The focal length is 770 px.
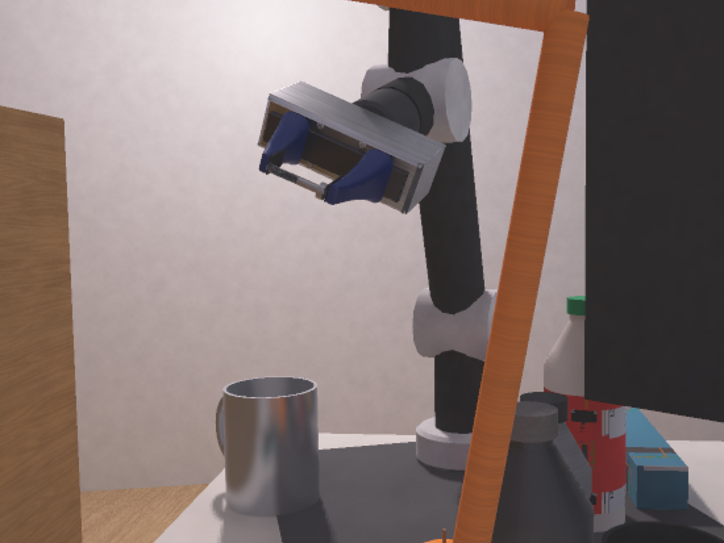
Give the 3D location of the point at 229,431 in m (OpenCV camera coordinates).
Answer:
(-0.117, 0.142, 0.692)

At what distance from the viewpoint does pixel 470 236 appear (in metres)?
0.754

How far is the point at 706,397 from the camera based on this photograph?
540 millimetres

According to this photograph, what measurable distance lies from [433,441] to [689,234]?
35.3 centimetres

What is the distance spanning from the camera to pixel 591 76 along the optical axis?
1.908ft

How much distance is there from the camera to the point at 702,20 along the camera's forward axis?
523mm

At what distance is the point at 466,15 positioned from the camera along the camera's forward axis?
231mm

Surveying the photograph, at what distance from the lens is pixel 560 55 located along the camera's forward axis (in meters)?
0.216

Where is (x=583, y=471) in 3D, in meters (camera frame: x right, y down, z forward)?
(0.136, 0.122, 0.469)

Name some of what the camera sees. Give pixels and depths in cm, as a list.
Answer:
- mug [270, 445]: 67.6 cm
- bolt [299, 180]: 50.1 cm
- box [653, 467]: 66.9 cm

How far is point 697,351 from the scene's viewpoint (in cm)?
54.2

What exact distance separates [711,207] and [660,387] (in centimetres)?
13.7

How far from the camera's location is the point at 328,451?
0.856 metres
